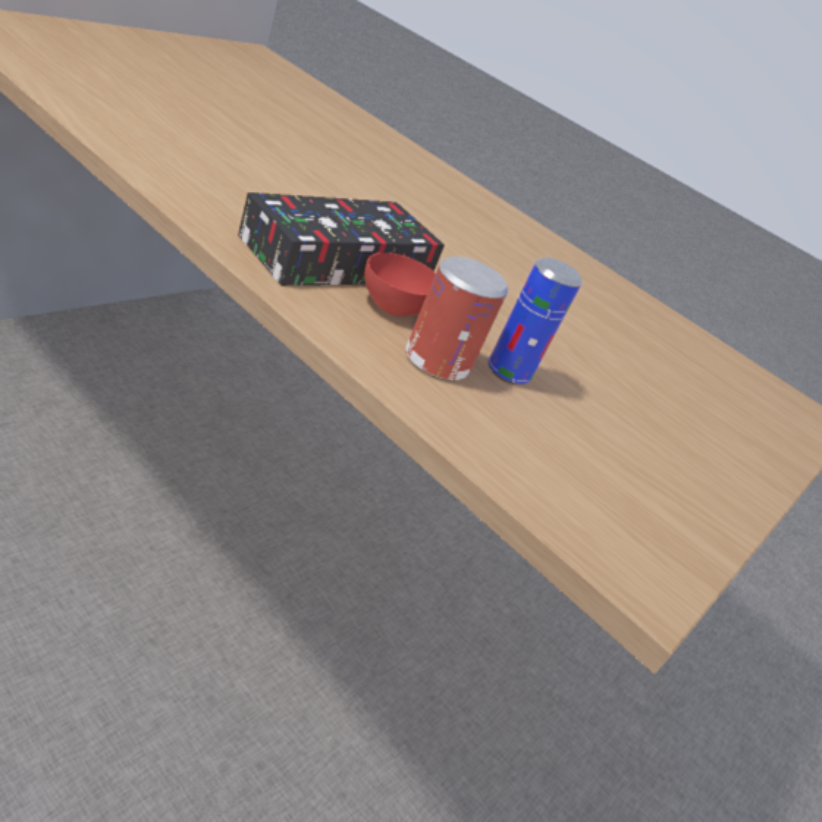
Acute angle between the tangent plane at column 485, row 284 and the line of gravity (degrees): 89
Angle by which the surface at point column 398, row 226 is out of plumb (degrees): 90
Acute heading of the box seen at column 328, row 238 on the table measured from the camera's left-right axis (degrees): 36
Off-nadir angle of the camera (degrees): 57
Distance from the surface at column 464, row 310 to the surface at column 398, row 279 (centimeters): 18.5
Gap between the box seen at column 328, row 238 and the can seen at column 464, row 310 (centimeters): 11.7
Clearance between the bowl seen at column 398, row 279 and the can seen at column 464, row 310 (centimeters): 2.4
